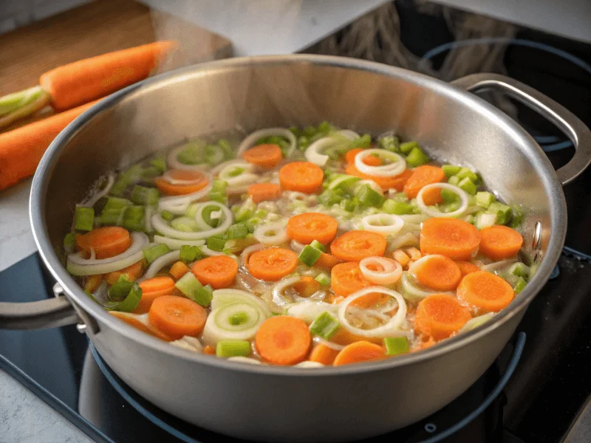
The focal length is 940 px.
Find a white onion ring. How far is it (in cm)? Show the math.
Pixel: (130, 251)
Endpoints: (69, 262), (149, 241)
Size in the image = √((149 - 69)² + (262 - 241)²) = 83 px
Actual size ≈ 5.2 cm
Distance = focal length · actual size / size in the image = 940 · 5.2 / 83 = 58.9 cm
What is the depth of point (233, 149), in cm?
68.5
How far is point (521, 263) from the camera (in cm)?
57.5
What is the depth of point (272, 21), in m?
0.828
